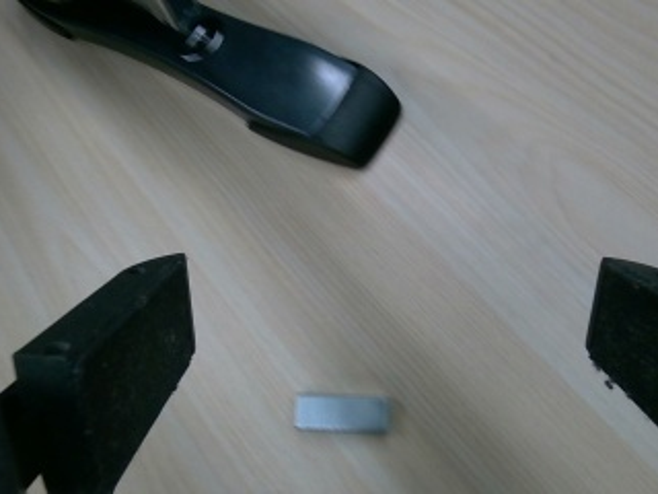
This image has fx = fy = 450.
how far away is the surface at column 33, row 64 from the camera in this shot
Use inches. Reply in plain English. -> About 10.3 inches.
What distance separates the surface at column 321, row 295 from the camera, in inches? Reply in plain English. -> 7.4 inches.
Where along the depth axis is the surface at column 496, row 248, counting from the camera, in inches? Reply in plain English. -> Around 7.2 inches.
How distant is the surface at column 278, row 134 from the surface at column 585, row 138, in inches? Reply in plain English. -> Straight line: 5.4 inches.
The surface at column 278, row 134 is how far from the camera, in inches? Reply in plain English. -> It's roughly 8.1 inches from the lens.
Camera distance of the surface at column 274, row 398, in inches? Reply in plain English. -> Looks like 7.0 inches.
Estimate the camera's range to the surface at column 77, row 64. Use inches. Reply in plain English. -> Maybe 10.1 inches.
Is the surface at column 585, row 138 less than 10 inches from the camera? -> yes
